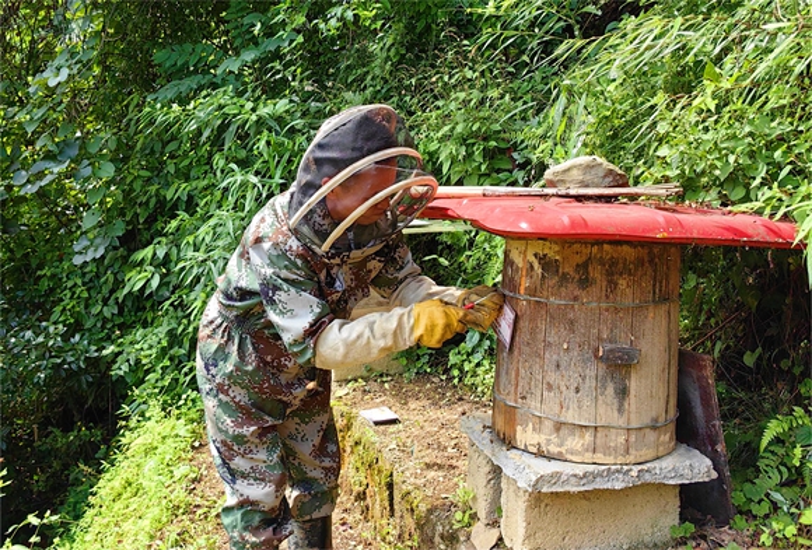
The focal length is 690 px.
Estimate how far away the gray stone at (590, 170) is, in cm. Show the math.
Opposite edges: (542, 177), (627, 176)
Real span: about 30.9 cm
Span in pixels = sqrt((627 - 542)^2 + (177 - 176)^2) = 85 px
Distance = focal length * real span / span in pixels = 690 * 30.9 / 85 = 250.8 cm
